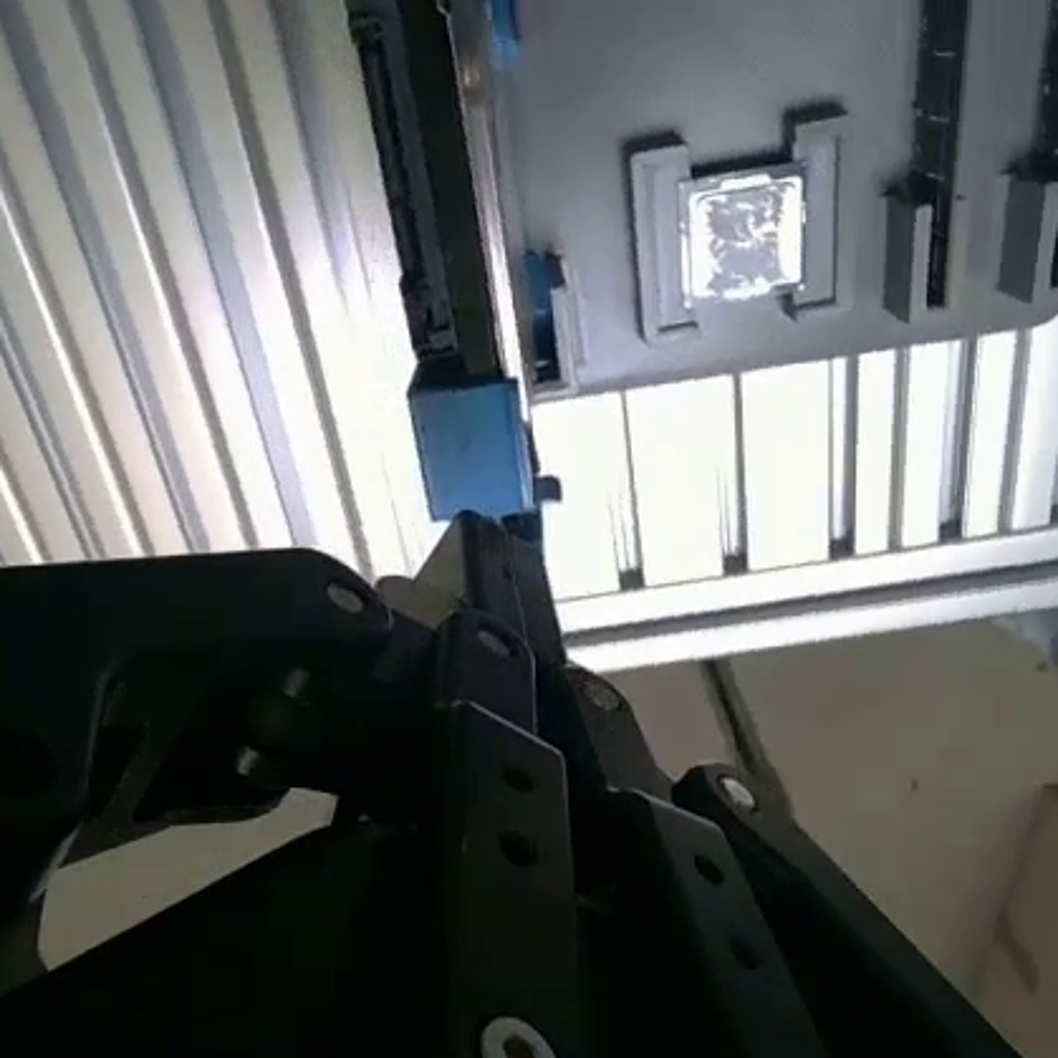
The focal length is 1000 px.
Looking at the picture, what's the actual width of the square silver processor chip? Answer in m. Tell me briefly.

It's about 0.035 m across.

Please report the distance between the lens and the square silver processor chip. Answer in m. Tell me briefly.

The square silver processor chip sits about 0.293 m away.

